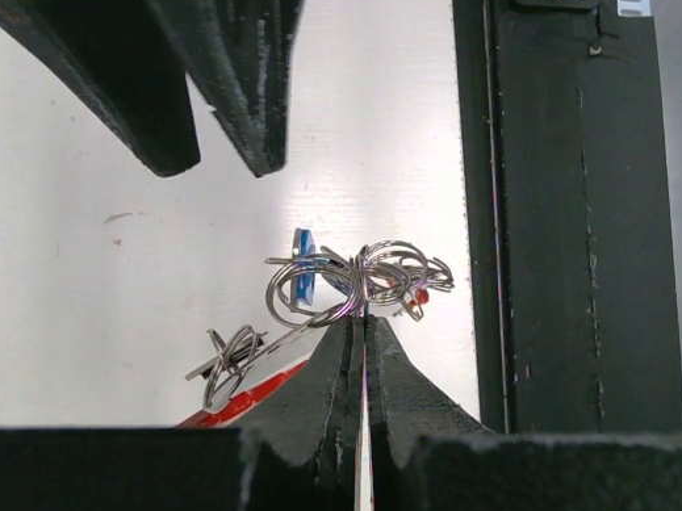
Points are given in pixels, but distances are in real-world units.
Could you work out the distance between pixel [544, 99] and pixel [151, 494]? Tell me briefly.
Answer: Around 17.1 in, point to point.
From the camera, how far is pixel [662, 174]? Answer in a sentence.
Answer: I'd say 16.4 in.
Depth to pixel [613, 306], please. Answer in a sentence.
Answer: That's 15.8 in.
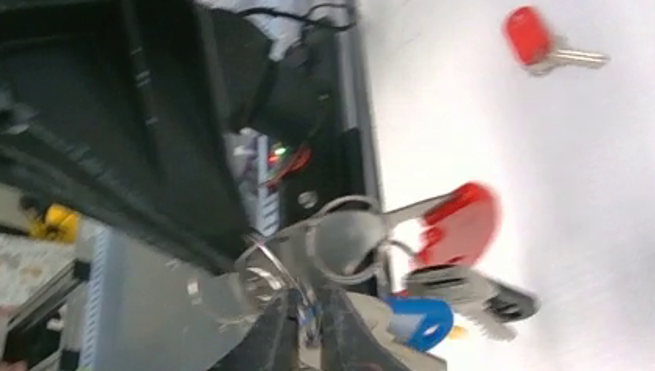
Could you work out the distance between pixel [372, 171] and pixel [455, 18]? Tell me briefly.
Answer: Around 5.0 in, point to point.
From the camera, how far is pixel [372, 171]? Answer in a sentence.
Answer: I'd say 20.1 in.
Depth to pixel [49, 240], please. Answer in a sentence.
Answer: That's 103.1 in.
